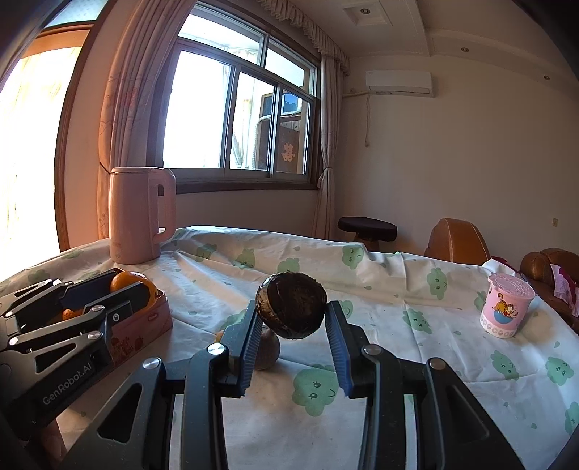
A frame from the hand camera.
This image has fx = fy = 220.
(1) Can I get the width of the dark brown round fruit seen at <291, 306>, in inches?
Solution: In reality, the dark brown round fruit seen at <291, 306> is 1.4 in wide.
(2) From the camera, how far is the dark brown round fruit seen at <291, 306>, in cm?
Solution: The dark brown round fruit seen at <291, 306> lies at roughly 10.3 cm from the camera.
